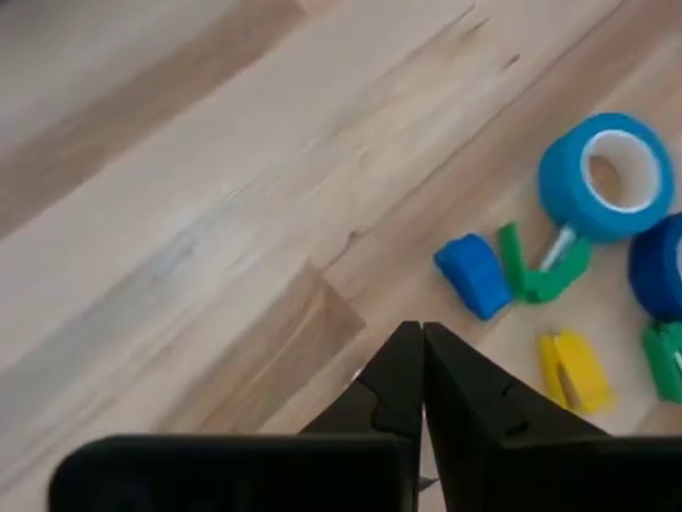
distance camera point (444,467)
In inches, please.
roughly 3.2 in
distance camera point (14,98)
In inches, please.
roughly 8.4 in
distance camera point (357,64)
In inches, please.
roughly 9.2 in
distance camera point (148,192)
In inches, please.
roughly 8.4 in
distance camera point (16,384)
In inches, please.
roughly 7.7 in
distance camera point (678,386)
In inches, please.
roughly 8.3 in
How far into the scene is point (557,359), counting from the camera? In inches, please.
roughly 8.1 in
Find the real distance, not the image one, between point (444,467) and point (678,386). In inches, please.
roughly 7.8 in
